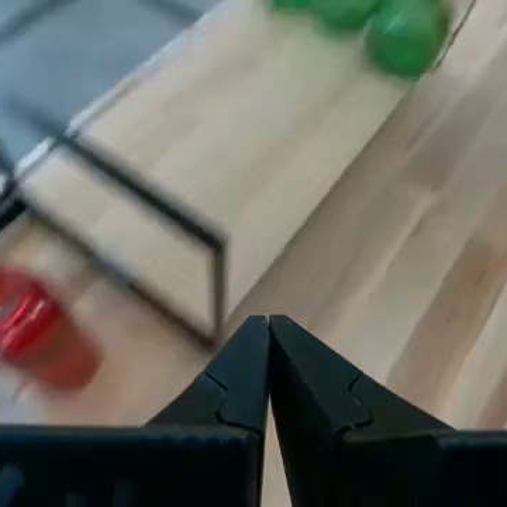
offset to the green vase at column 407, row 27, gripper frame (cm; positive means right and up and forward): (14.2, 11.0, 34.3)
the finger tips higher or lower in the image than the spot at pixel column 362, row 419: higher
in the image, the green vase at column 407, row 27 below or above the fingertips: above
